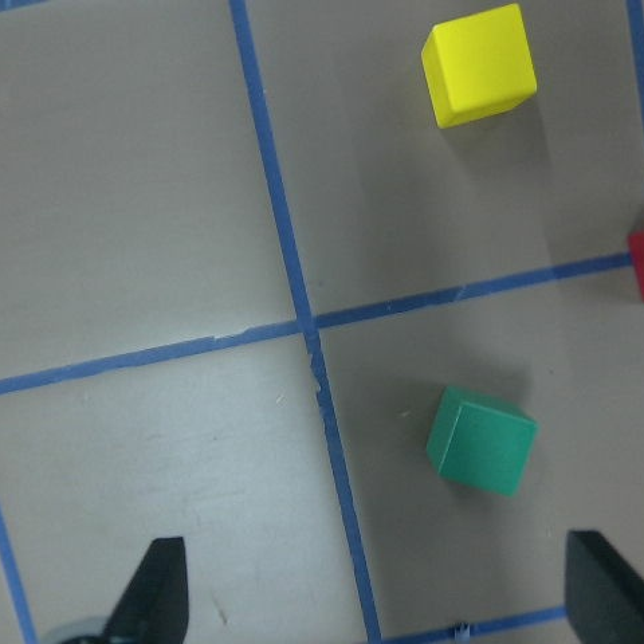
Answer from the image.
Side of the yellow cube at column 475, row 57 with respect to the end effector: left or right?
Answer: right
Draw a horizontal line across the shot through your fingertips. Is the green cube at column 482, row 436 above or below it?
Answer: above
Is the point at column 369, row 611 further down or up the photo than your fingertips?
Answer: down
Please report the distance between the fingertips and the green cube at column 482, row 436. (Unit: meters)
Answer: approx. 0.228 meters
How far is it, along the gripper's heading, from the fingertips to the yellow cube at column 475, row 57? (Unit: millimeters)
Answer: approx. 207 millimeters
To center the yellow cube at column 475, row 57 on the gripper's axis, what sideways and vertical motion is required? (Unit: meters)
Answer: 0.073 meters to the right; 0.187 meters up
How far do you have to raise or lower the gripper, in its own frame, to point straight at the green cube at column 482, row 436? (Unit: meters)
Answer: 0.032 meters down
